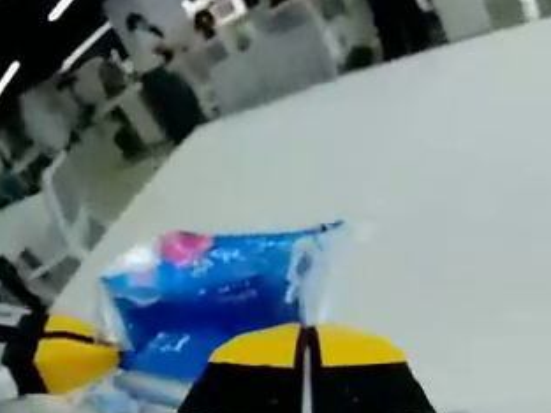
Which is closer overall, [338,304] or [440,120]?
[338,304]

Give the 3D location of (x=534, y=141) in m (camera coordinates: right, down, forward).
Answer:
(0.354, -0.079, 0.418)

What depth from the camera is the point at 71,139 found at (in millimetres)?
4523

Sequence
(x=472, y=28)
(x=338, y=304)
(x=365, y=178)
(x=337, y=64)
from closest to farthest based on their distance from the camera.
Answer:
(x=338, y=304) → (x=365, y=178) → (x=337, y=64) → (x=472, y=28)

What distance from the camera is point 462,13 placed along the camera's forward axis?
2.344m

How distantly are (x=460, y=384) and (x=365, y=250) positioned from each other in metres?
0.219

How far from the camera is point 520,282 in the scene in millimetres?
305

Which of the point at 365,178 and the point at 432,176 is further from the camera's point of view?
the point at 365,178

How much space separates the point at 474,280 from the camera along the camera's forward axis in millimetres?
338

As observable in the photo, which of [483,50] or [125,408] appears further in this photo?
[483,50]

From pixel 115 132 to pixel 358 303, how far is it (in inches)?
189.37

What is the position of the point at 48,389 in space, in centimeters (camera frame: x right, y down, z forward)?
(-11.8, 9.9, 15.1)

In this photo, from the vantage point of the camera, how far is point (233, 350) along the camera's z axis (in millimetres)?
94

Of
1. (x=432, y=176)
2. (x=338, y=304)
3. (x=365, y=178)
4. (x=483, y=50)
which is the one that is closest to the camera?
(x=338, y=304)

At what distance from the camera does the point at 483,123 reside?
506mm

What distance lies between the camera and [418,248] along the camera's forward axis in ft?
1.349

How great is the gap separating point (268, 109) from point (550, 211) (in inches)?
32.90

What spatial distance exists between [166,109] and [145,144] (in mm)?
875

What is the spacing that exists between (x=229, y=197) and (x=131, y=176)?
3708mm

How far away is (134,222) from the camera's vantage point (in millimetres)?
907

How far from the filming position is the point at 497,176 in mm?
418

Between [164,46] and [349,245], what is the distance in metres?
3.689

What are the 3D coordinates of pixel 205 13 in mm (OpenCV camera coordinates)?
(-588, -1531, 2668)
